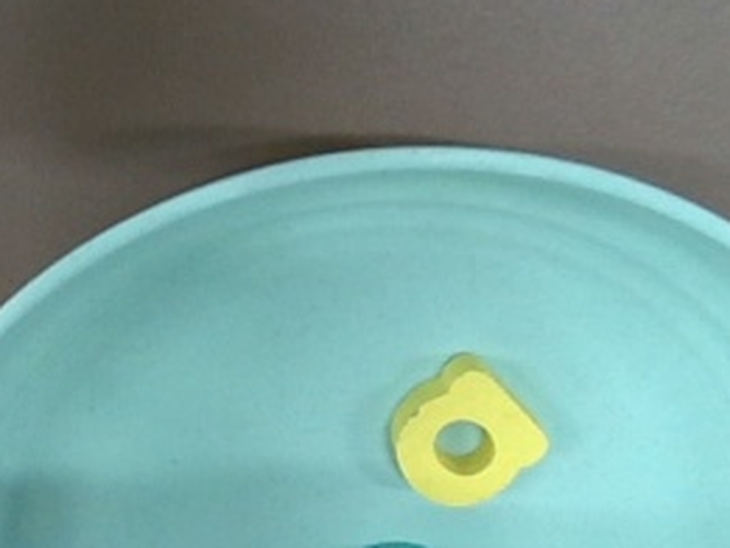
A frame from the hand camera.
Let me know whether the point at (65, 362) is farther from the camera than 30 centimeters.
no
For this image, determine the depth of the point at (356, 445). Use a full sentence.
The depth of the point at (356, 445) is 20.8 centimeters.
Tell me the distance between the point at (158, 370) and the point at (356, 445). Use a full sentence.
The straight-line distance between the point at (158, 370) and the point at (356, 445) is 4.1 centimeters.
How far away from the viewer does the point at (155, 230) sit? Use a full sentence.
Measured from the camera, the point at (155, 230) is 16.6 centimeters away.
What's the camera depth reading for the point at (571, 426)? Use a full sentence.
The range from the camera to the point at (571, 426) is 21.3 centimeters.
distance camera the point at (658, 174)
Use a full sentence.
The point at (658, 174) sits 20.3 centimeters from the camera.
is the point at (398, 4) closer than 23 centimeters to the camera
yes
